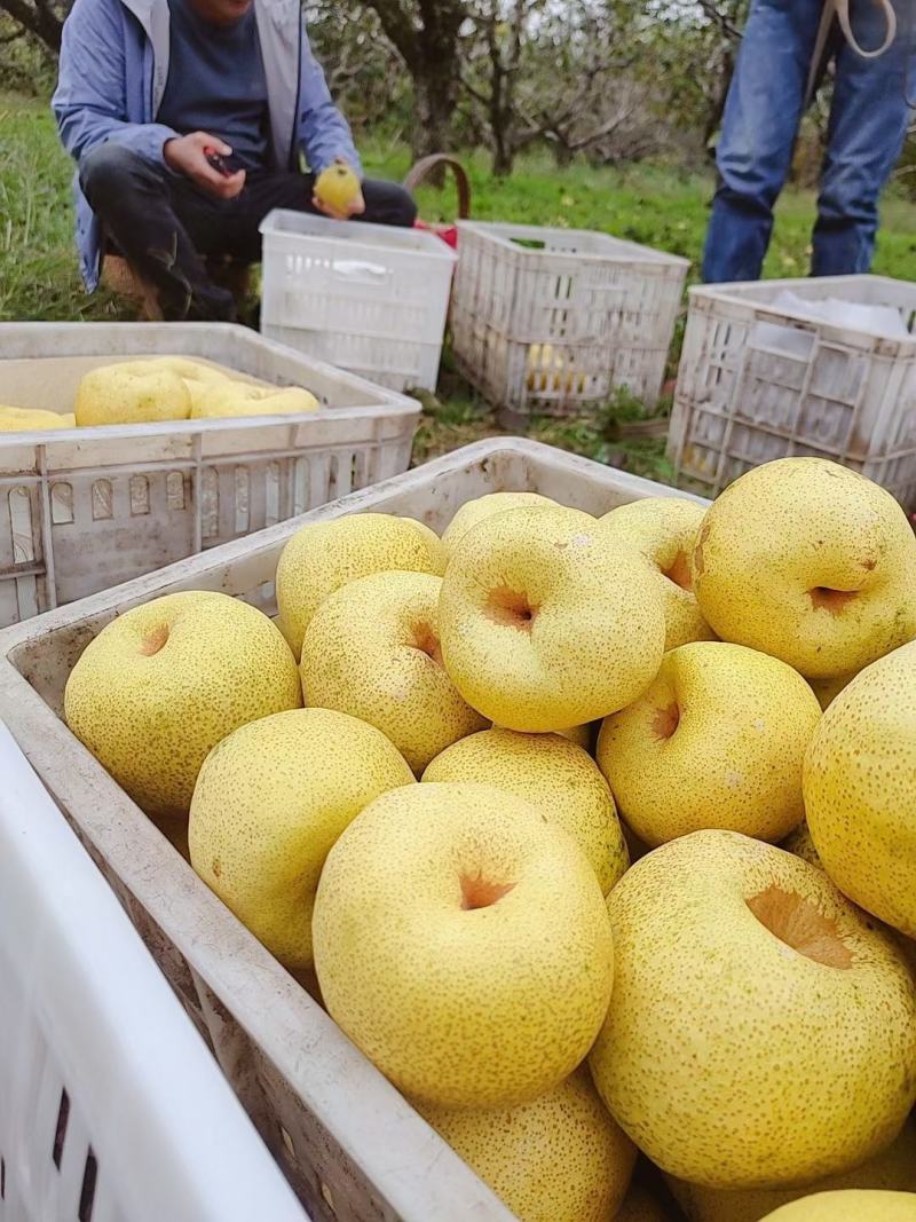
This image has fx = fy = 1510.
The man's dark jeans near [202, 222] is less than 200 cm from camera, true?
no
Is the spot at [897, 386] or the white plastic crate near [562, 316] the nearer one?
the spot at [897, 386]
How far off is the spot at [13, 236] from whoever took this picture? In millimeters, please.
3132 mm
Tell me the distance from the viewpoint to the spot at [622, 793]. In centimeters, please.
164.3 cm
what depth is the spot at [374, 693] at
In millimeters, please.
1673 mm
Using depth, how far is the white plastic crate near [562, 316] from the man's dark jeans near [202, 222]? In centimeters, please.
78.5 cm
